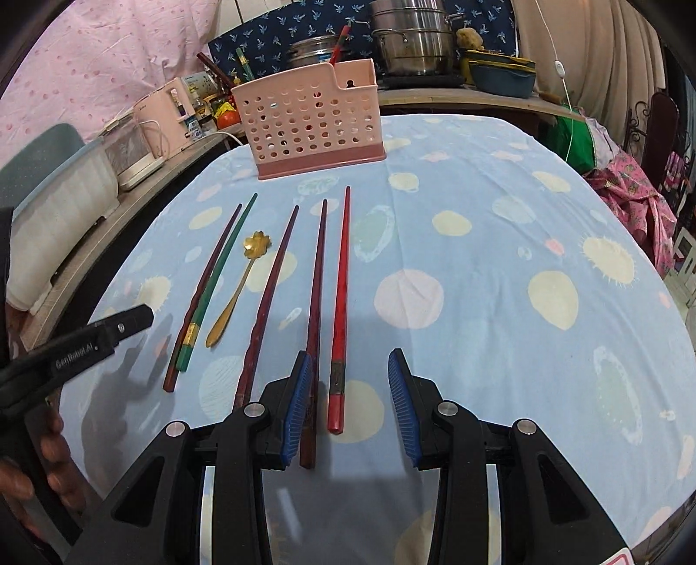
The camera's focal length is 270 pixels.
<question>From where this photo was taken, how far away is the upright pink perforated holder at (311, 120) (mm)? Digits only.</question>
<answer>289</answer>
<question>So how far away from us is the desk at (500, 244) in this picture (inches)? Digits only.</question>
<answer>7.5</answer>
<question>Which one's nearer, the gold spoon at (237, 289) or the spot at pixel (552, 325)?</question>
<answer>spot at pixel (552, 325)</answer>
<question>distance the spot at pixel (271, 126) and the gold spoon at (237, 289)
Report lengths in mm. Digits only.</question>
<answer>231</answer>
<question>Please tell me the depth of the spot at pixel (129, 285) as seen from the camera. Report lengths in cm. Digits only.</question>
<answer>25.8</answer>
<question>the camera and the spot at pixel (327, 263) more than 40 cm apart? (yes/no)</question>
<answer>No.</answer>
